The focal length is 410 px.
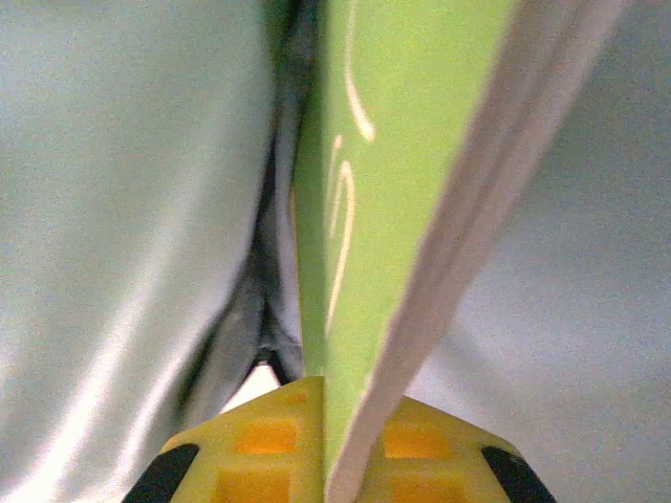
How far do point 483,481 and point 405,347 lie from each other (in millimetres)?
22

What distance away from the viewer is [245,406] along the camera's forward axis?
7.6 cm

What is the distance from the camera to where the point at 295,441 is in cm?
7.2

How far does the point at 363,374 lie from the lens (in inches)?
2.19

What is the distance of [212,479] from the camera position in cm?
5.6

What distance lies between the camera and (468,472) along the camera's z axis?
2.25 inches

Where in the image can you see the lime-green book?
(388, 157)

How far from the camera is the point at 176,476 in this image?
5.6cm

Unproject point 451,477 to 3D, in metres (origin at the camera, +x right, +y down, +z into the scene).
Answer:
(0.017, 0.032, 0.058)

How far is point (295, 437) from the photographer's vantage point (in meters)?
0.069

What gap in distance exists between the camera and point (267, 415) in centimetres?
7.3

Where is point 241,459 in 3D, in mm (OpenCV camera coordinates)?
(-13, 31, 60)
